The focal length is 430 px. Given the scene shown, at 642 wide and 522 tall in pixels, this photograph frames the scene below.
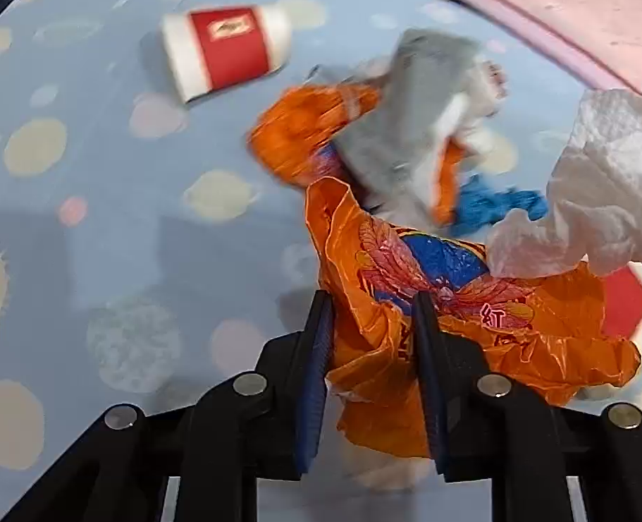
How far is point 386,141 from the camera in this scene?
0.717 feet

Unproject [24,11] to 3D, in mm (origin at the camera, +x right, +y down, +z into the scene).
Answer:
(-310, -226, 306)

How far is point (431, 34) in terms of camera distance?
205mm

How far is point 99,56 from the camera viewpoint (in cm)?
28.7

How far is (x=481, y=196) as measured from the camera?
0.251 m

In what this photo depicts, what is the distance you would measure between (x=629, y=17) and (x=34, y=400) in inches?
29.32

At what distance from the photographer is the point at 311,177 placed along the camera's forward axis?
25.0 cm

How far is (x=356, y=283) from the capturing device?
0.123m

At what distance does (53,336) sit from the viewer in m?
0.201

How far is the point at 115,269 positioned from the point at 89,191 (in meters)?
0.057

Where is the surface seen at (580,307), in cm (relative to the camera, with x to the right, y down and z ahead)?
(10.1, 2.2, 14.9)

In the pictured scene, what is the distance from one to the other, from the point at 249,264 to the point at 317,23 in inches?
8.80

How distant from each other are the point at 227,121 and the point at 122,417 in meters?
0.232

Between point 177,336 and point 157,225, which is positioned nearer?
point 177,336

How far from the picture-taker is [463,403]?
0.079 m

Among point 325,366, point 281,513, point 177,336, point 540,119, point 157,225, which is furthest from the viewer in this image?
point 540,119

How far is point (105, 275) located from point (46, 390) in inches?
2.89

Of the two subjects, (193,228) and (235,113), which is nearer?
(193,228)

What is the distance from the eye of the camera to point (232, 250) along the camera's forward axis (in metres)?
0.237

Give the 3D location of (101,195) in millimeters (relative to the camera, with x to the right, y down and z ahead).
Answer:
(-135, -35, 239)

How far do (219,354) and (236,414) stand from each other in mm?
143

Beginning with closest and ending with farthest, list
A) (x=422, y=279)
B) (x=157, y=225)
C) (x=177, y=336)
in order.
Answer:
(x=422, y=279), (x=177, y=336), (x=157, y=225)
